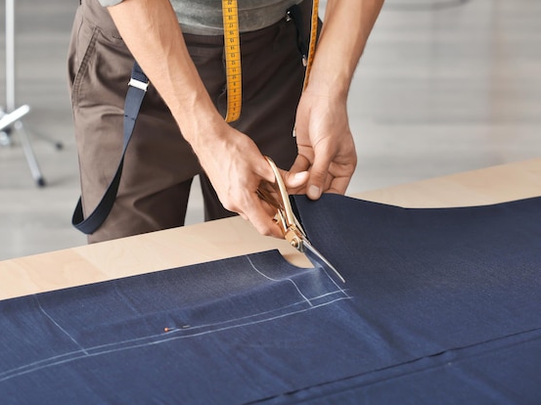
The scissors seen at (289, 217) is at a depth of 1.87 meters.
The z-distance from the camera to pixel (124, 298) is 1.78 meters.
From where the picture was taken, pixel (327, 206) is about 1.91 meters away.
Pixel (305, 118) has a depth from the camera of 2.03 meters.
